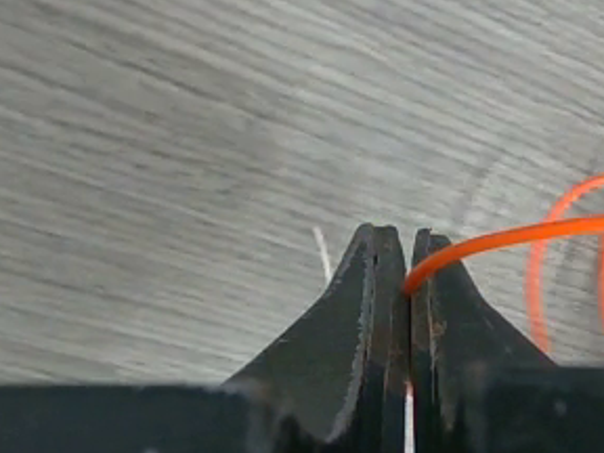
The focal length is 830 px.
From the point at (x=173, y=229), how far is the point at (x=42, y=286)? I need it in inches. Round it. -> It's about 1 inch.
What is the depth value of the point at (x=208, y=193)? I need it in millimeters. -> About 191 millimeters from the camera.
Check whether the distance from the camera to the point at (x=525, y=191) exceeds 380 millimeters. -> No.
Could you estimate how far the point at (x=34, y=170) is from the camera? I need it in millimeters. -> Depth: 184 millimeters.
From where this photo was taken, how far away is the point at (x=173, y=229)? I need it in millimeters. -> 192 millimeters from the camera.
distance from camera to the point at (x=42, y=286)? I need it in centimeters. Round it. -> Depth: 19 centimeters.
